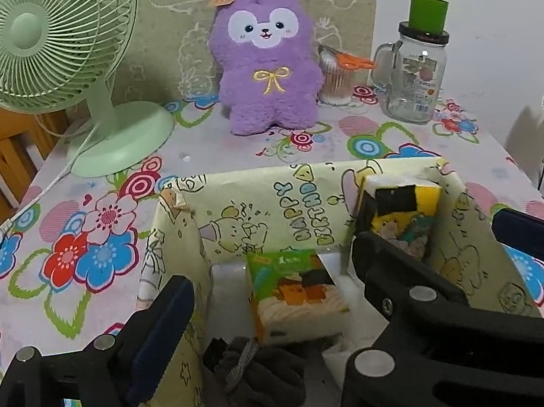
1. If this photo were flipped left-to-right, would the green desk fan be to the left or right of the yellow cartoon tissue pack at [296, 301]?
right
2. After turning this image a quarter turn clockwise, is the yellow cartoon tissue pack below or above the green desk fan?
below
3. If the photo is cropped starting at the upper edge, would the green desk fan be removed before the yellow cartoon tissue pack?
yes
